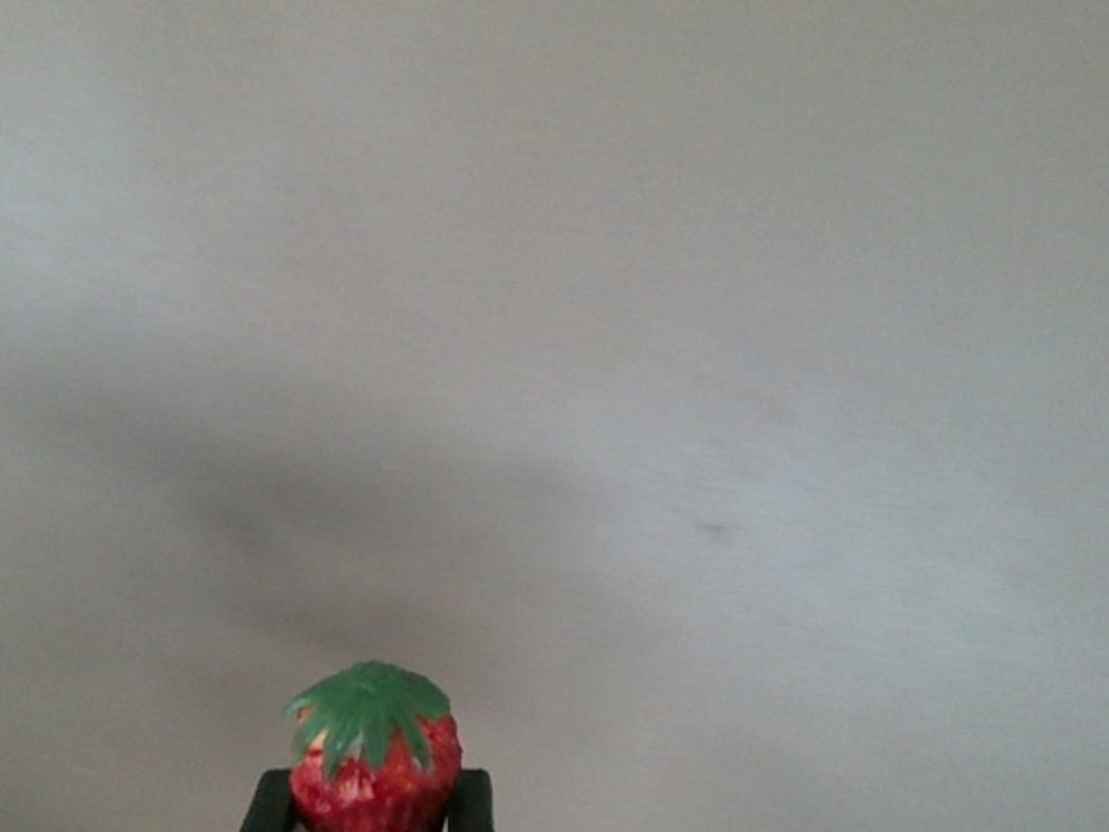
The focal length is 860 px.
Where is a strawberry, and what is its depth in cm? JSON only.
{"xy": [373, 775], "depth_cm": 13.7}
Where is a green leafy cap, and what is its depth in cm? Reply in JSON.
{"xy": [373, 699], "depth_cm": 14.7}
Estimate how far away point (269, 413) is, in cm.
32.2
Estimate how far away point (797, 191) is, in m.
0.30
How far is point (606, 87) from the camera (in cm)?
30.4
